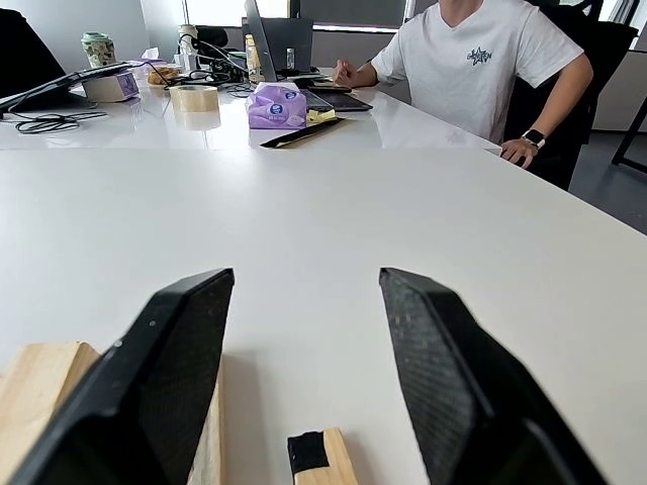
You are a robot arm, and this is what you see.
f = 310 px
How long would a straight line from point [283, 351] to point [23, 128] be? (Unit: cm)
Approximately 72.2 centimetres
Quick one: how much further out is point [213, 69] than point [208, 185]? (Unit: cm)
Approximately 70.7 centimetres
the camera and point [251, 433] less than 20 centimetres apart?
Yes
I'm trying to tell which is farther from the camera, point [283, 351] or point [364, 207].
Point [364, 207]
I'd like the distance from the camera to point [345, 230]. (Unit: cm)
Approximately 29.4 centimetres
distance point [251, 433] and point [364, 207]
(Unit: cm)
Approximately 25.2 centimetres
